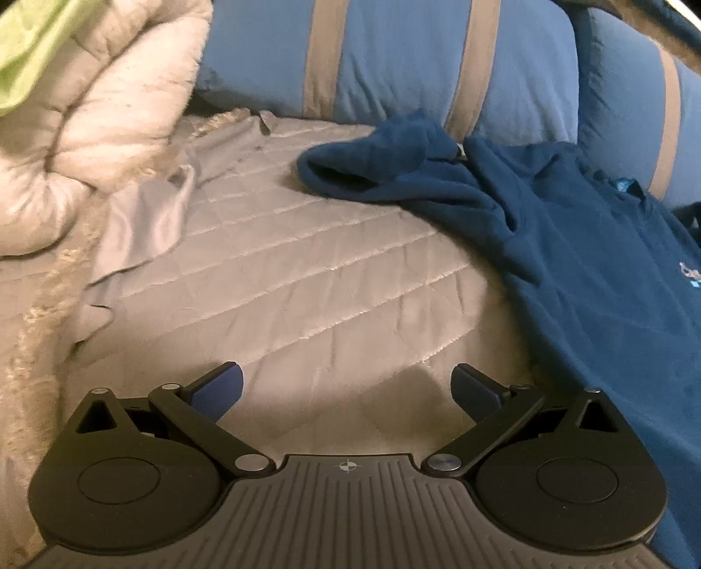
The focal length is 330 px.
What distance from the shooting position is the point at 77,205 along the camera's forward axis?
0.805ft

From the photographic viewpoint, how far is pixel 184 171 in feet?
0.861

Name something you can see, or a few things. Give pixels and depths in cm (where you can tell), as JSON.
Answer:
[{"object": "dark blue sweatshirt", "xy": [583, 280], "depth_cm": 21.1}, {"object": "light green cloth", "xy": [40, 44]}, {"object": "bunched white quilt", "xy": [101, 118], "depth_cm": 23.0}, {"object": "grey quilted bed cover", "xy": [281, 280], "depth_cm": 21.5}]

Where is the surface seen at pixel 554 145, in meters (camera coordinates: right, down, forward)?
(0.296, -0.213, 0.362)

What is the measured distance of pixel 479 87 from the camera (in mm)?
352

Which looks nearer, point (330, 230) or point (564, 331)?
point (564, 331)

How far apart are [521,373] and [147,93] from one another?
432mm

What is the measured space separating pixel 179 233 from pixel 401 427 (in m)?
0.216

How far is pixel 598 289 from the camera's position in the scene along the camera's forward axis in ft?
0.683

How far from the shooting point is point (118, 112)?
0.791 ft

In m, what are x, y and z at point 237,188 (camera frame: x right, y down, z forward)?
(-0.109, -0.103, 0.297)

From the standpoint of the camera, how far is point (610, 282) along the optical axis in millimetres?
220

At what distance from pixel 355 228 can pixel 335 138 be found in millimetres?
202

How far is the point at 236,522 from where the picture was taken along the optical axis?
0.044 metres

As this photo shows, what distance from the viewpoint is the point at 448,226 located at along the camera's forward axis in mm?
252

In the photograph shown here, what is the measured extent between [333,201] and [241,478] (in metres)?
0.263

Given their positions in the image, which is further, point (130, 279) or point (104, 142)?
point (104, 142)

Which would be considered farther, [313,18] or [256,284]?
[313,18]
